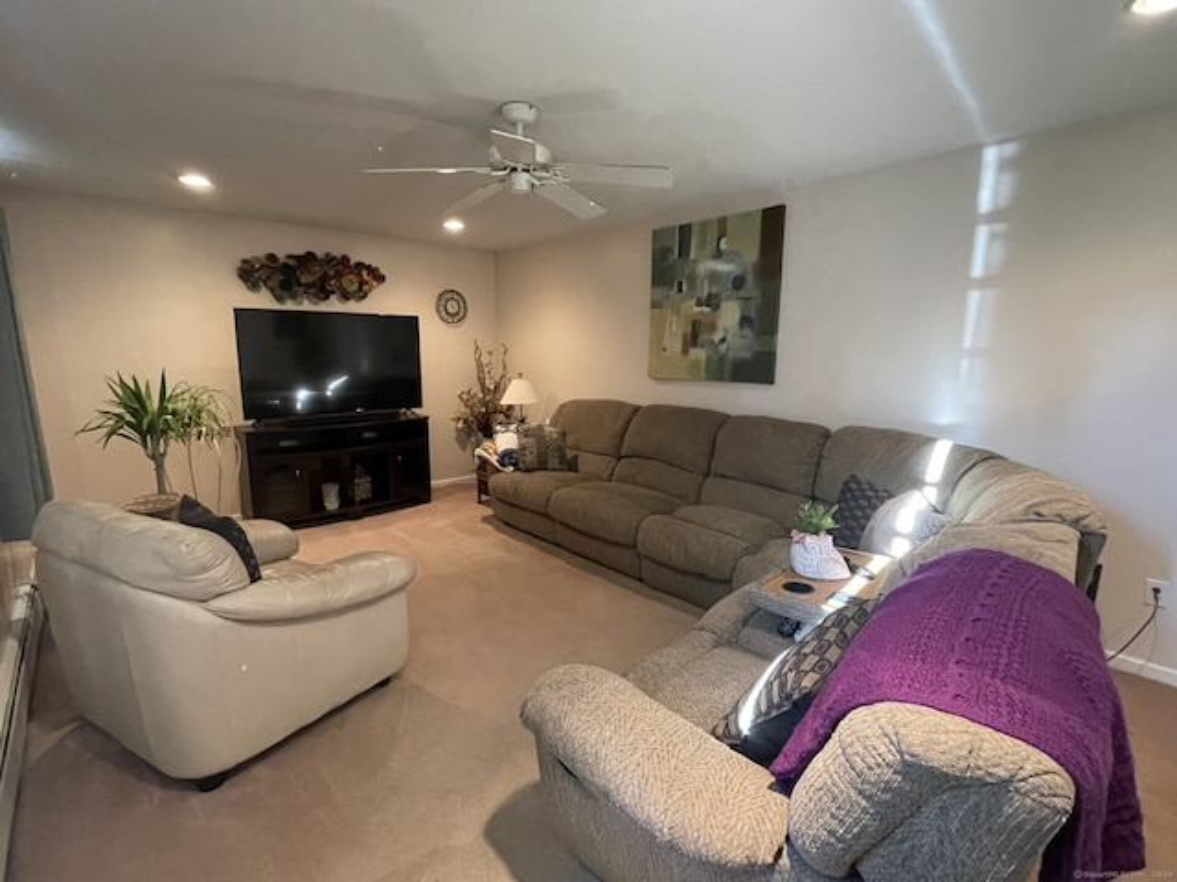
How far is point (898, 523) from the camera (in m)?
2.205
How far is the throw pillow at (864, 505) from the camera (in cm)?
261.5
